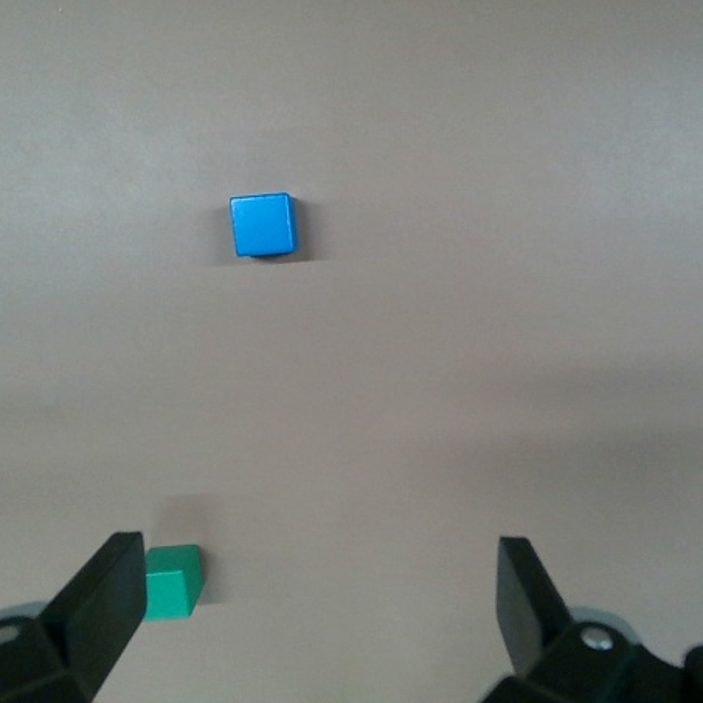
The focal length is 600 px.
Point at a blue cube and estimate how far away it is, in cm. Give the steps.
Position in the image: (263, 227)
Opposite edges: (261, 194), (266, 256)
Size in pixels = √((266 - 261)² + (256 - 194)²) = 62 px
Physical size ≈ 5.2 cm
Distance = focal length · physical size / size in pixels = 600 · 5.2 / 62 = 50.3 cm
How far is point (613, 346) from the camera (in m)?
0.575
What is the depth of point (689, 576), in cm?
61.2
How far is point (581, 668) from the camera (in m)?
0.097
